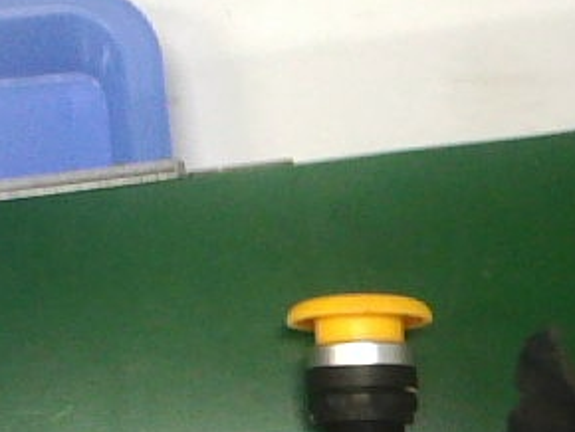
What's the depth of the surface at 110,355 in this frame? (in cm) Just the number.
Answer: 27.1
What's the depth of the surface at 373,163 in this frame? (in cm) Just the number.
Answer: 29.1
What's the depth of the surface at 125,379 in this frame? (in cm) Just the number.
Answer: 26.9
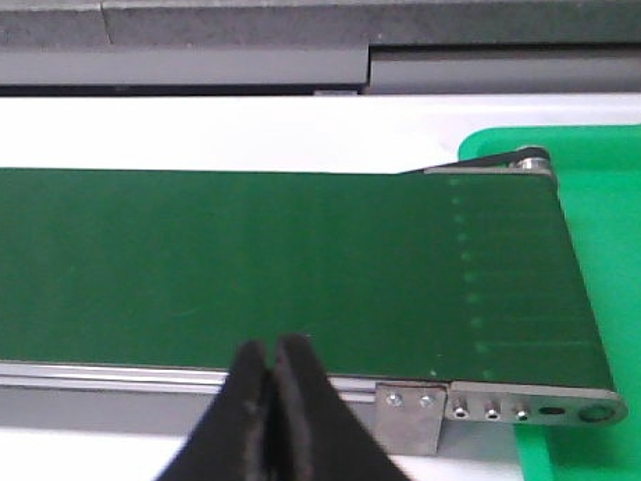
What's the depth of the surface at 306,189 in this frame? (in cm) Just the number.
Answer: 42.9
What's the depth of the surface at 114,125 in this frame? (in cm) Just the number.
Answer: 58.3
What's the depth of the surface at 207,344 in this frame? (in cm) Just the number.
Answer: 35.2
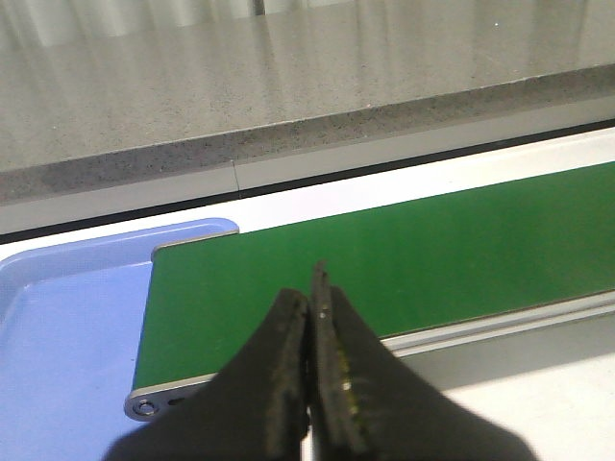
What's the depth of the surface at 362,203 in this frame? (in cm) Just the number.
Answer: 57.4
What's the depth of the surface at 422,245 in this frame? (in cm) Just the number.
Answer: 38.8
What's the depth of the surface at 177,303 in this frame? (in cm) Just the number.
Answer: 36.7
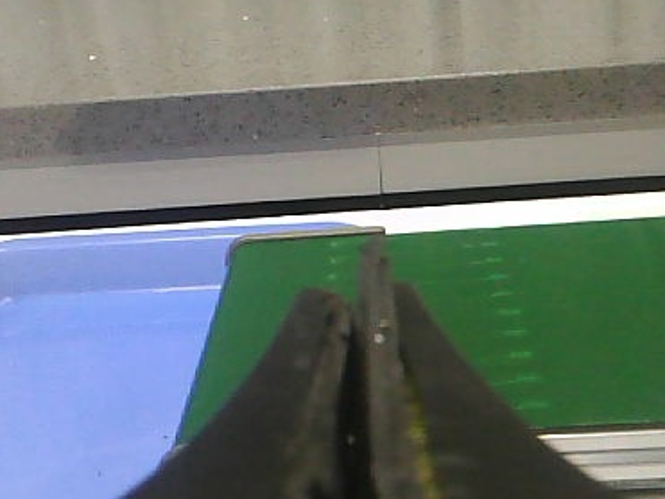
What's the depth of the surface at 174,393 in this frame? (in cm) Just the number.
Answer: 45.4
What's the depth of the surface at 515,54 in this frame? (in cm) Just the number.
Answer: 61.4
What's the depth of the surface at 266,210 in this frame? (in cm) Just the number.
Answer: 64.1
